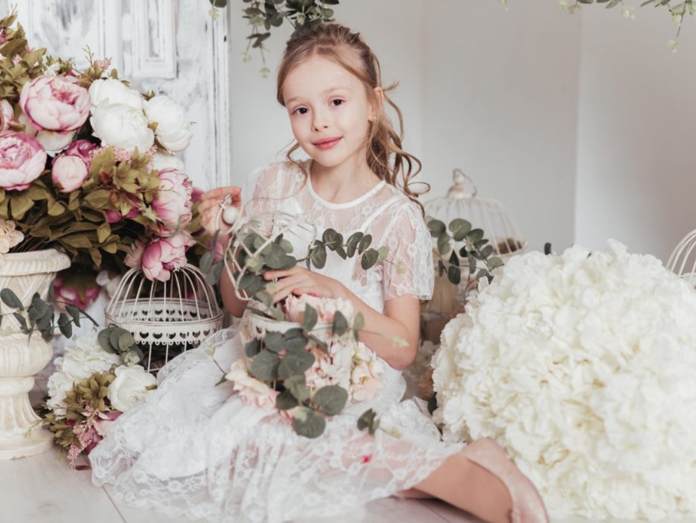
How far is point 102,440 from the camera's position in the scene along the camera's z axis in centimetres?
201

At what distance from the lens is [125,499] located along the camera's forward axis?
6.09 feet

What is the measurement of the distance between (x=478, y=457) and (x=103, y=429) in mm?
953

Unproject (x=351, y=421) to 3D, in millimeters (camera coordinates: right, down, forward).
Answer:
(9, 366, 1840)

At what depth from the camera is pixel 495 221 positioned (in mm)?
5060

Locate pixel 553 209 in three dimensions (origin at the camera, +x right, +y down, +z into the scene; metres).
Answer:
(1.09, -0.27, 4.25)

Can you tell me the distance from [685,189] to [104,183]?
8.18ft

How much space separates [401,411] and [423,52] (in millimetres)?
3843

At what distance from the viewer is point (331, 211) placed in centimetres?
235

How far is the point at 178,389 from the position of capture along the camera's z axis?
6.76ft

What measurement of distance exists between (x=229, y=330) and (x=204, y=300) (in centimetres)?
33

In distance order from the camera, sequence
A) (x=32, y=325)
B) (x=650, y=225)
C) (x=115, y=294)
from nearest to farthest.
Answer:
(x=32, y=325) < (x=115, y=294) < (x=650, y=225)

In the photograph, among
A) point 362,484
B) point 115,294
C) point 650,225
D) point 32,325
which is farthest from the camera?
point 650,225

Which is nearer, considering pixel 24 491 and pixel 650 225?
pixel 24 491

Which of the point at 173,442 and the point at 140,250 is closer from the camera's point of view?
the point at 173,442

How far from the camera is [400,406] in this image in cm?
214

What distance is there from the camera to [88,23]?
259 centimetres

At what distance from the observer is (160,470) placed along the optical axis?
6.08 feet

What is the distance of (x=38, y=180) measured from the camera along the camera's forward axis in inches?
80.1

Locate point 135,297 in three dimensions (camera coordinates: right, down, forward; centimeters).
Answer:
(-67, 11, 254)

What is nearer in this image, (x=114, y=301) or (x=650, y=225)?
(x=114, y=301)

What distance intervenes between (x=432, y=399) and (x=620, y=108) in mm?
2221

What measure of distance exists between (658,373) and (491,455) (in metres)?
0.39
